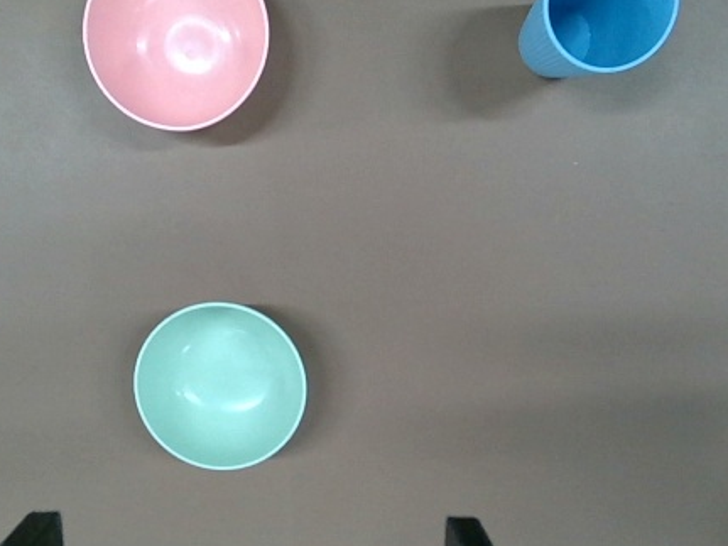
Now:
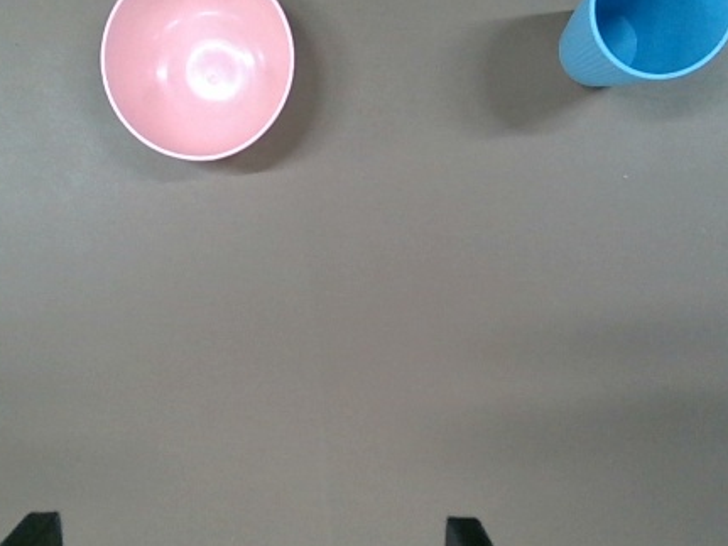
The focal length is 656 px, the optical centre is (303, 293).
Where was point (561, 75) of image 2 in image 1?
[520, 65]
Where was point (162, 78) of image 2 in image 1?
[142, 50]
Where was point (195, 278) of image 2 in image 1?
[167, 244]
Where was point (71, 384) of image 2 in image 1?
[45, 343]
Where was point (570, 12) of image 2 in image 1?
[528, 6]
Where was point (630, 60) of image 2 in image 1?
[583, 53]
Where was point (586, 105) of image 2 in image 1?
[542, 95]
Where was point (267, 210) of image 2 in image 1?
[239, 181]
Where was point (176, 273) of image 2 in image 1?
[149, 238]
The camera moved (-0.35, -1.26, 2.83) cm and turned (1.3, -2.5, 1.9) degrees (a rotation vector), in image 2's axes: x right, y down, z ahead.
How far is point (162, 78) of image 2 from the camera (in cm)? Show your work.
Same point in image 1: (142, 50)
Lens distortion: small
Corrected for the turn = (142, 50) rotated by (-1.3, 2.5, -1.9) degrees = (166, 74)
Disparity in x = 166 - 162 = 4 px, too small to triangulate
Depth by eye ~ 48.6 cm
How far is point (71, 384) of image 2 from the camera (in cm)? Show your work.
Same point in image 1: (45, 343)
Lens distortion: small
Corrected for the turn = (45, 343) rotated by (-1.3, 2.5, -1.9) degrees = (79, 365)
Disparity in y = 365 - 384 = -19 px
Pixels from centre = 365 - 293 = 72 px
Depth = (focal length * move down - pixels from centre * move ahead) / disparity = (656 * (-1.26) - 72 * 2.83) / (-19) = (-826.56 - 203.76) / (-19) = -1030.32 / (-19) = 54.2 cm
